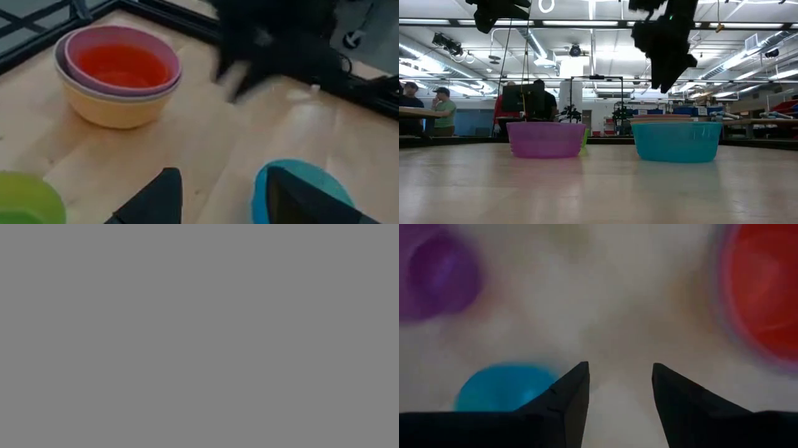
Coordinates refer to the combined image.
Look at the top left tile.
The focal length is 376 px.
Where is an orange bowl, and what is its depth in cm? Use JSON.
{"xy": [117, 110], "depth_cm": 46.0}
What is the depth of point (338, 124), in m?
0.618
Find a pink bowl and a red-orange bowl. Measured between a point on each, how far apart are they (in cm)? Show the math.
Pink bowl: pixel (78, 41), depth ~ 49.2 cm
Red-orange bowl: pixel (119, 64), depth ~ 54.4 cm
Offset in the image plane ~ 5.0 cm
Depth offset = 54.4 - 49.2 = 5.2 cm
Distance = sqrt(offset in the image plane**2 + depth offset**2) = sqrt(5.0**2 + 5.2**2) = 7.2 cm
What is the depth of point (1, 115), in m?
0.470
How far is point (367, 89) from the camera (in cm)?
66.7
